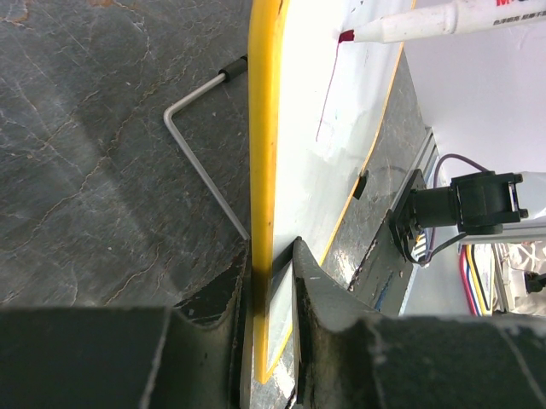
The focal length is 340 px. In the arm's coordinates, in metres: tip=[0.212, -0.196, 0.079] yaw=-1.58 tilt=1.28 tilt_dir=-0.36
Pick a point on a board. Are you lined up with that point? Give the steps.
Board: pixel (313, 140)
Where the gripper would land if it went straight down: (176, 259)
Offset right in the picture ≈ -0.019 m, after correcting for the viewing angle (in raw pixels, the point is right of the landing spot)
Offset up in the picture ≈ 0.035 m
Picture right, in the arm's axes = (cos(yaw), sin(yaw)) = (cos(-1.58), sin(-1.58)) = (-0.009, -1.000)
Picture up, in the arm's axes = (-sin(yaw), cos(yaw)) = (1.000, -0.009)
Move = offset right × picture right + offset up × picture up = -0.019 × (-0.009, -1.000) + 0.035 × (1.000, -0.009) = (0.035, 0.019) m
Goal = tip + move = (0.212, -0.196) + (0.035, 0.019) = (0.247, -0.177) m
Distance to move = √(0.035² + 0.019²) = 0.040 m
Lined up (within 0.02 m)? 0.040 ≥ 0.02, so no
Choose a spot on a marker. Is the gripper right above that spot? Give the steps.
Marker: pixel (461, 16)
Where the gripper would land if it went straight down: (176, 259)
Offset right in the picture ≈ -0.017 m, after correcting for the viewing angle (in raw pixels, the point is right of the landing spot)
Offset up in the picture ≈ 0.059 m
Picture right, in the arm's axes = (cos(yaw), sin(yaw)) = (cos(-1.58), sin(-1.58)) = (-0.009, -1.000)
Picture up, in the arm's axes = (-sin(yaw), cos(yaw)) = (1.000, -0.009)
Move = offset right × picture right + offset up × picture up = -0.017 × (-0.009, -1.000) + 0.059 × (1.000, -0.009) = (0.059, 0.016) m
Goal = tip + move = (0.212, -0.196) + (0.059, 0.016) = (0.271, -0.180) m
Distance to move = √(0.059² + 0.016²) = 0.061 m
Lined up (within 0.02 m)? 0.061 ≥ 0.02, so no
